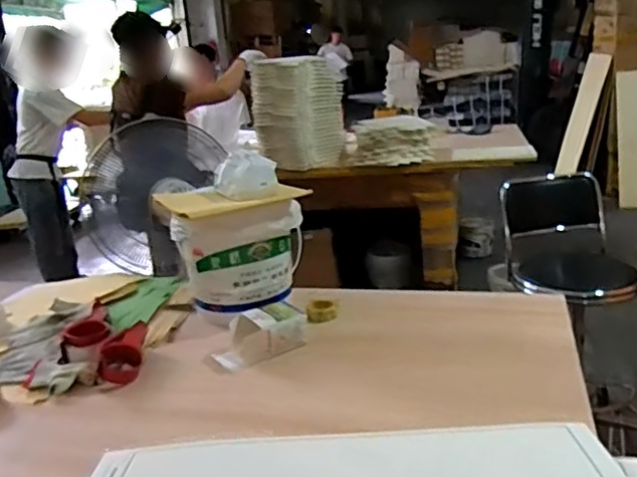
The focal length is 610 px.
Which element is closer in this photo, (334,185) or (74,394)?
(74,394)

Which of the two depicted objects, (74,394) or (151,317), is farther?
(151,317)

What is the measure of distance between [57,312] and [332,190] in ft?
5.297

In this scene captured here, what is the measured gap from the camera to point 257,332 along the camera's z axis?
1.096m

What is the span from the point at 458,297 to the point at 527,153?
1540 mm

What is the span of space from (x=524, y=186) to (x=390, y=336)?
0.870 meters

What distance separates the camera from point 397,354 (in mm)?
1151

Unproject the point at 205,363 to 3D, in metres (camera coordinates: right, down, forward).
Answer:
(-0.208, 0.229, 1.137)

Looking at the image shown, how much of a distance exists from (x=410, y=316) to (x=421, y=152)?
1.584m

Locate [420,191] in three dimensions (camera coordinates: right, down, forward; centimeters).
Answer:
(48.2, -22.4, 286.9)

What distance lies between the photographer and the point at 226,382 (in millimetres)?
1075

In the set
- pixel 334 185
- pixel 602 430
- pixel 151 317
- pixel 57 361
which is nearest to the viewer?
pixel 57 361

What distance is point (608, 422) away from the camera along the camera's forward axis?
6.510 ft

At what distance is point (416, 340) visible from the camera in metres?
1.174

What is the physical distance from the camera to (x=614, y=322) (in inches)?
104.04

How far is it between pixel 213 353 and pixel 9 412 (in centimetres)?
35.2

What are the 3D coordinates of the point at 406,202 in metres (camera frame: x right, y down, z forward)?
(0.420, -0.173, 2.903)

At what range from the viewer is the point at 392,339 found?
118.3 cm

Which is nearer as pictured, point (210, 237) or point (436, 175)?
point (210, 237)

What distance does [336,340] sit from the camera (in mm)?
1186

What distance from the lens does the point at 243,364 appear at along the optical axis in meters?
1.107

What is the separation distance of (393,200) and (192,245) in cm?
175.0

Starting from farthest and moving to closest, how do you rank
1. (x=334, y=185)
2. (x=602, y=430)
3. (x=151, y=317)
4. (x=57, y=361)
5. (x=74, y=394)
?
(x=334, y=185) > (x=602, y=430) > (x=151, y=317) > (x=57, y=361) > (x=74, y=394)
